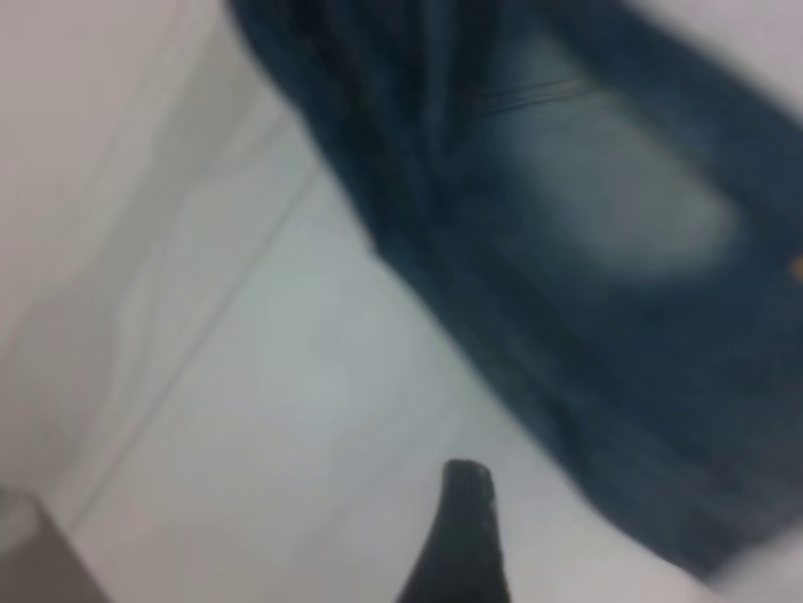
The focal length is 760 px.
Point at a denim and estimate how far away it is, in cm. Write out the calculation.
Pixel: (584, 194)
Edges: (441, 321), (733, 77)
Size in pixels = √((733 - 441)² + (321 - 77)²) = 381 px
Physical size ≈ 22.0 cm
Distance = focal length · physical size / size in pixels = 760 · 22.0 / 381 = 43.9 cm
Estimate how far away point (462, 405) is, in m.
0.47
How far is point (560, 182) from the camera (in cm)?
46.3
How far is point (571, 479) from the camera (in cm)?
42.6
